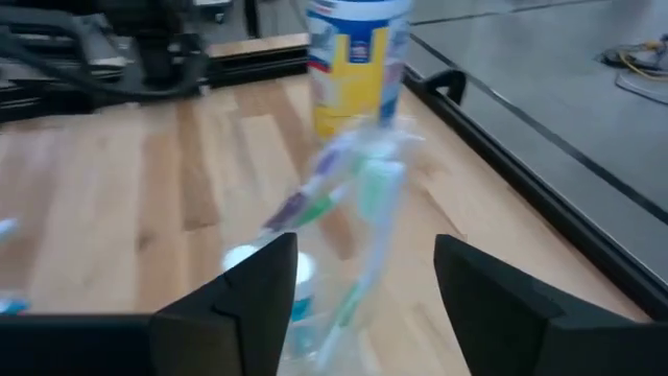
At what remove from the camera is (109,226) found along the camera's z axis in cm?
34.3

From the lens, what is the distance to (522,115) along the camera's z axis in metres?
2.123

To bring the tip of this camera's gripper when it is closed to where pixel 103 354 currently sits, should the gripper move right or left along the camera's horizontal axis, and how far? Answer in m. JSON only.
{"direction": "left", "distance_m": 0.036}

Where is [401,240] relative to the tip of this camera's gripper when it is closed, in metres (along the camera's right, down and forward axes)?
(0.055, 0.033, 0.224)

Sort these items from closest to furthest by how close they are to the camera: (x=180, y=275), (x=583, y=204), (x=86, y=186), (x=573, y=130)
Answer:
(x=180, y=275)
(x=86, y=186)
(x=583, y=204)
(x=573, y=130)

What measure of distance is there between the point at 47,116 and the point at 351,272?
0.499 metres

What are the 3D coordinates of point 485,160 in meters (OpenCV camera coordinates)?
(0.188, -0.035, 0.419)

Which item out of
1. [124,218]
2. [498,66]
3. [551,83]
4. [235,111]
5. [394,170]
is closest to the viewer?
[394,170]

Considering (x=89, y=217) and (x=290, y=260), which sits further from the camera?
(x=89, y=217)

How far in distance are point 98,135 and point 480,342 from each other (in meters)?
0.527

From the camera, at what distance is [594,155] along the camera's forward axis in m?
1.850

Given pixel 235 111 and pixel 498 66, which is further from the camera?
pixel 498 66

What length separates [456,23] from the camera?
127.82 inches

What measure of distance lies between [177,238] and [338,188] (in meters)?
0.206

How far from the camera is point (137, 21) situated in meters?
0.446

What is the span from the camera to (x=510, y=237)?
337mm

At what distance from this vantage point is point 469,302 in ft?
0.273

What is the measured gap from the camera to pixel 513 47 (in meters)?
2.853

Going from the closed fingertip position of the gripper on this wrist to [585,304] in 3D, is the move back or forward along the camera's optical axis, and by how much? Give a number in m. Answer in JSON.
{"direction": "back", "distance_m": 0.046}

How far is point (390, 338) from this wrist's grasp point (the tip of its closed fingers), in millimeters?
189

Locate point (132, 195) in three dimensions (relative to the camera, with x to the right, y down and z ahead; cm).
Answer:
(-22.5, 0.8, 37.5)

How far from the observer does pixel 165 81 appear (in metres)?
0.513

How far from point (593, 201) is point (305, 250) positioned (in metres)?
1.793

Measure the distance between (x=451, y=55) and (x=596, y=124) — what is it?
1.165 metres

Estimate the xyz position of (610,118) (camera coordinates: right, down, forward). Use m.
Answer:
(1.725, -0.438, 2.100)

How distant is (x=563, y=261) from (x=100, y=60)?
762mm
